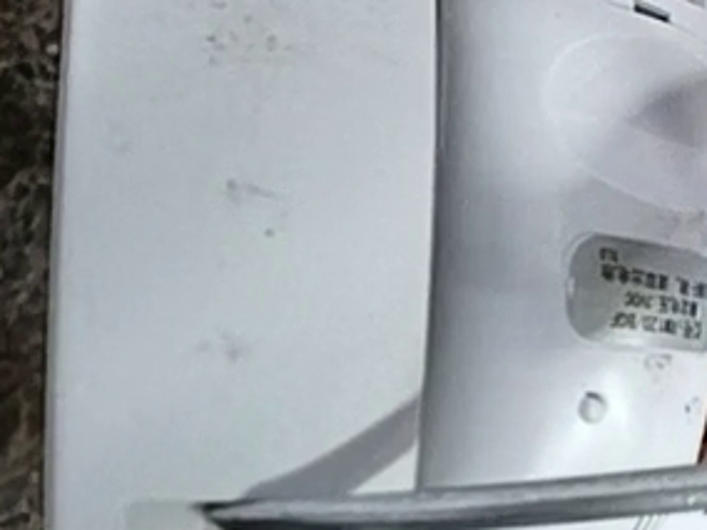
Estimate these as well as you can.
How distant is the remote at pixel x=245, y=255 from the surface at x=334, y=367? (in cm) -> The distance is about 1.3 cm.
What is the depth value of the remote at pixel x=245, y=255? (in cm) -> About 7.5 cm.
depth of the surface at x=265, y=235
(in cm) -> It's roughly 7.6 cm from the lens.
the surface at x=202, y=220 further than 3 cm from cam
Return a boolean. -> true
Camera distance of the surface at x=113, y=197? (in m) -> Somewhere near 0.071 m.
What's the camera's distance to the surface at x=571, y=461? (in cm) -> It's roughly 9.5 cm from the lens.
